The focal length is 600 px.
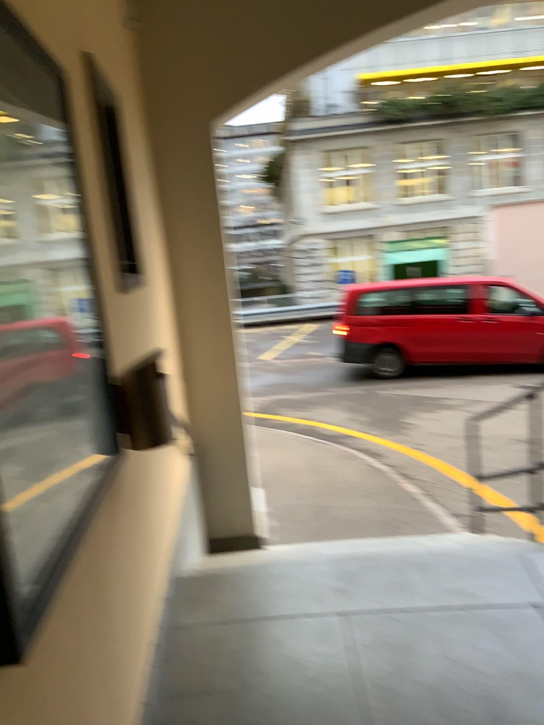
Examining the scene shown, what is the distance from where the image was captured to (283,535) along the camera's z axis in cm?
478

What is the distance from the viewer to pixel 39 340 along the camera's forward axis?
4.42ft

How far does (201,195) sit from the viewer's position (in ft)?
14.2

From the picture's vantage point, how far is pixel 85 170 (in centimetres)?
215

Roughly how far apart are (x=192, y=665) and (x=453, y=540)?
150cm

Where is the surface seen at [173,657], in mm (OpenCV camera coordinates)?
(-362, 1118, 2229)

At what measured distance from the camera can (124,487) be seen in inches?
89.6

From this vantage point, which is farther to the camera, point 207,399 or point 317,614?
point 207,399

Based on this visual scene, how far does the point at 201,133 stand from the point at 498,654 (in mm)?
3607

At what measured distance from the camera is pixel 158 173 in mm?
4297

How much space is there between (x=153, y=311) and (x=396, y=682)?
2.70 meters

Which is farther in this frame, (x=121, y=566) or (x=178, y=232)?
(x=178, y=232)

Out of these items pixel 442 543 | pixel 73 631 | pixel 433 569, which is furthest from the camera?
pixel 442 543

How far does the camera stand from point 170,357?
4.44 meters

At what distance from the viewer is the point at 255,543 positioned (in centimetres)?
476

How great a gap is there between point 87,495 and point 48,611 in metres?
0.38

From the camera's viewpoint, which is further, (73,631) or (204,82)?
(204,82)

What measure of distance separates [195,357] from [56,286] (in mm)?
3065

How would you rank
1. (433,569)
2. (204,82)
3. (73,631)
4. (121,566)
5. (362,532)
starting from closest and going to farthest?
(73,631) → (121,566) → (433,569) → (204,82) → (362,532)

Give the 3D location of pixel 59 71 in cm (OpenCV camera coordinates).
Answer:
(-69, -93, 197)

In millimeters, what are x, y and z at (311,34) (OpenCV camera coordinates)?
(278, -2180, 4102)

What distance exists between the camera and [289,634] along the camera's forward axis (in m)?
2.29

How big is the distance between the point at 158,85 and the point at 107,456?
10.3ft
